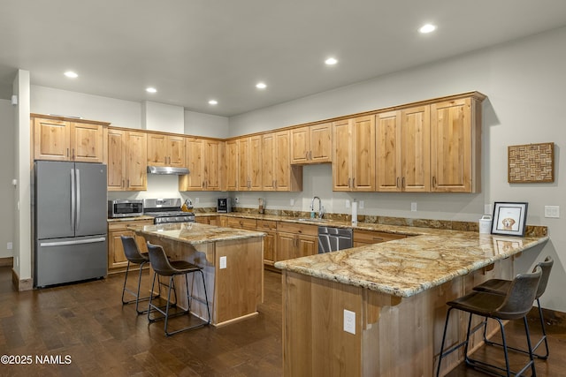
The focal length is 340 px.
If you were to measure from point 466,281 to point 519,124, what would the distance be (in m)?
2.05

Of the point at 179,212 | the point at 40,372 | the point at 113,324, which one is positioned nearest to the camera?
the point at 40,372

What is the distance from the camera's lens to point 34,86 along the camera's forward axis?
5406 millimetres

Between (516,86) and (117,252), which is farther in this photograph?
(117,252)

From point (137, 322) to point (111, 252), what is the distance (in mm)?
2341

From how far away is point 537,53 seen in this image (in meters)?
3.63

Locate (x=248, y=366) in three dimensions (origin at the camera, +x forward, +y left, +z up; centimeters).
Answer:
(268, 27, -140)

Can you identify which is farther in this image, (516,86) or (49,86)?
(49,86)

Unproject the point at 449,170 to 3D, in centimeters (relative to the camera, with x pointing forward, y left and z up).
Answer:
(399, -194, 21)

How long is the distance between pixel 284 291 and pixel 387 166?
2924mm

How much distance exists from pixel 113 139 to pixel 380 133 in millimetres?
4425

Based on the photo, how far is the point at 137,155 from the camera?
6160mm

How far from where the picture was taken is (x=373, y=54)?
4168 mm

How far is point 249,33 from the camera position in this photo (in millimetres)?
3635

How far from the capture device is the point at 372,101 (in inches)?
202

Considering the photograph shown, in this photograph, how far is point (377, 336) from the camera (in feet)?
6.31

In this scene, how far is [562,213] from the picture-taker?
3.47 metres

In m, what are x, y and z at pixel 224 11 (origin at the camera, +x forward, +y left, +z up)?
(3.18, 0.55, 1.65)

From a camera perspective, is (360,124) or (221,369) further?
(360,124)

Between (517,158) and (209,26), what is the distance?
356 cm

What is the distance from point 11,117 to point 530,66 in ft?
26.3

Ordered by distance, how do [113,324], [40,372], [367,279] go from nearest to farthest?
1. [367,279]
2. [40,372]
3. [113,324]

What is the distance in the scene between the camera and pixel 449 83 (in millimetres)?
4289
